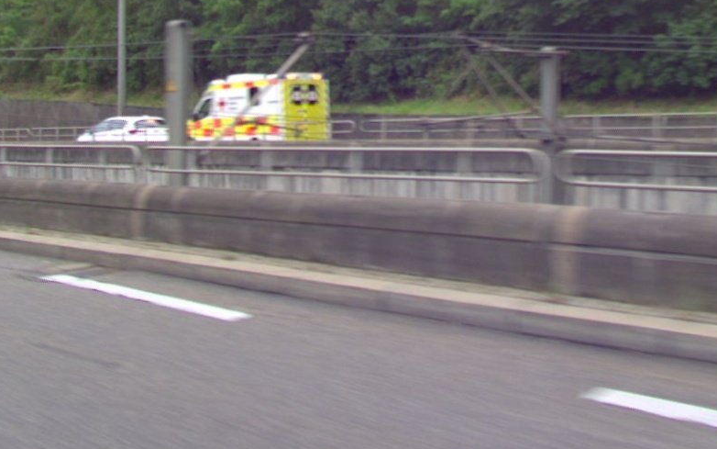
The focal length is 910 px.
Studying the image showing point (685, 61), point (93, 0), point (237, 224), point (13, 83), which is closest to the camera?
point (237, 224)

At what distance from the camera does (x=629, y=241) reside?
619cm

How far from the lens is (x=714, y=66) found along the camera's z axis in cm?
2410

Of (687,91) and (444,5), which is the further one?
(444,5)

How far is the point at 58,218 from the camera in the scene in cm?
1120

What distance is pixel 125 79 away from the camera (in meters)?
42.1

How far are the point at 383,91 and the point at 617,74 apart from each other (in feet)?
28.9

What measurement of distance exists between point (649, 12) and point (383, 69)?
9.97m

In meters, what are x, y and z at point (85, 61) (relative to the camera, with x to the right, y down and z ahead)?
(-14.08, -8.19, 47.48)

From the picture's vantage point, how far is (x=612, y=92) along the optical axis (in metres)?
27.2

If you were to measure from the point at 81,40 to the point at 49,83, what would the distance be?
3.87m

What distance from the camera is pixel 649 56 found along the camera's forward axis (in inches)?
993

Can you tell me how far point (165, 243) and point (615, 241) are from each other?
490 centimetres

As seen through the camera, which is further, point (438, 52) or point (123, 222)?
point (438, 52)

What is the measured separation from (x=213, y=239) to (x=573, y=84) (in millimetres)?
21156

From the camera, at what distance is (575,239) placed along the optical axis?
6.53 meters

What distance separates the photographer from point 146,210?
10.0m

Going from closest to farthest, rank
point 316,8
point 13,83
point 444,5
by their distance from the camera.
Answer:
point 444,5, point 316,8, point 13,83

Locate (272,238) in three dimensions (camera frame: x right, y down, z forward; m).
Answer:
(-0.79, 0.11, 8.62)

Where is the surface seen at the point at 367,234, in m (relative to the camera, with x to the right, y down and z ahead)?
(0.08, 0.08, 7.81)

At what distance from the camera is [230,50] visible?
1509 inches

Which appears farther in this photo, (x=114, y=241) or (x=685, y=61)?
(x=685, y=61)

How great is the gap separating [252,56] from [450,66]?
9443 mm
